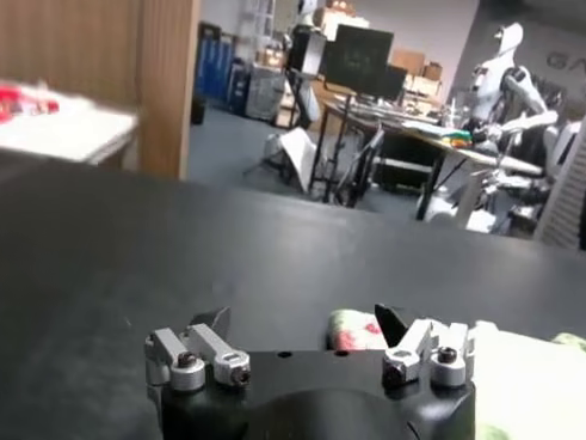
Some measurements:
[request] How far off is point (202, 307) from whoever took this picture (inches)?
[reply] 13.2 in
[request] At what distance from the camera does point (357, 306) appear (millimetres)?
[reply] 387 mm
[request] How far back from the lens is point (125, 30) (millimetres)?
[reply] 1268 mm
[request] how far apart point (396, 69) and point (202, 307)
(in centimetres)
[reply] 404.9 cm
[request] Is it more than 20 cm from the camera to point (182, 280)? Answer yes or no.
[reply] yes
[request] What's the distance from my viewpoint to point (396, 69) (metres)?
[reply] 3.900 m
